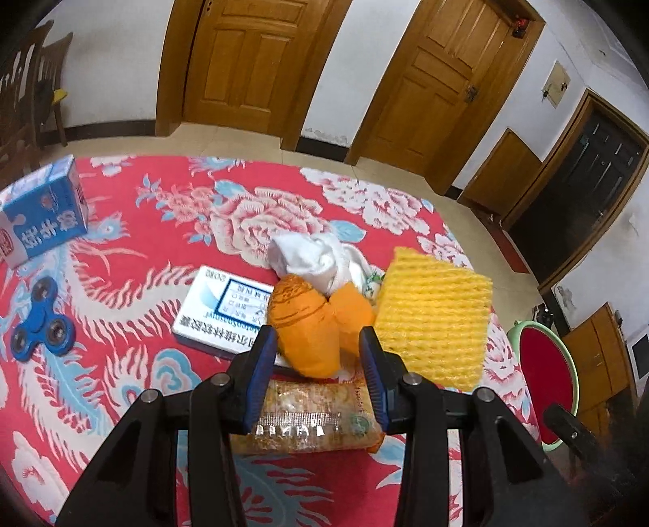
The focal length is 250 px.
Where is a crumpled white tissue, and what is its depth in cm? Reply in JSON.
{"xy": [308, 256], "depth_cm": 15.0}
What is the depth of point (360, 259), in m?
0.193
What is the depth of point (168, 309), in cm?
14.2
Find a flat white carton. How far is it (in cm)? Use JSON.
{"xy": [219, 307], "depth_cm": 13.6}
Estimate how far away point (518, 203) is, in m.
1.932
